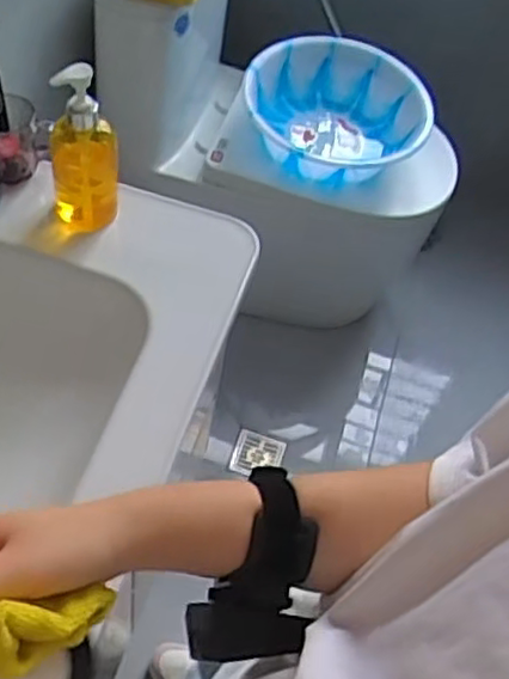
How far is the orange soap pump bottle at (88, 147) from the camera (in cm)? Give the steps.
Opposite edges: (80, 61), (88, 233)
Actual span ≈ 18.5 cm
Span in pixels = sqrt((88 - 80)^2 + (233 - 61)^2) = 172 px
Focal length ≈ 780 px
Depth = focal length * actual span / span in pixels = 780 * 18.5 / 172 = 83.9 cm
